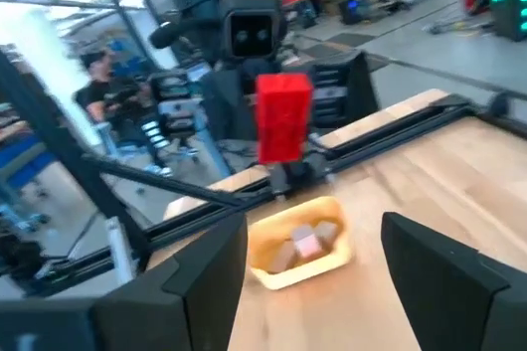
**Question:** To aim straight at the yellow tray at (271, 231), how far up or down in the gripper's frame should the gripper travel?
**Answer:** 21 cm down

**Question:** Determine the left-right offset of the yellow tray from the fingertips.
**Answer:** 4 cm to the left

**Question:** Looking at this photo, what's the depth of the yellow tray?
**Answer:** 51 cm

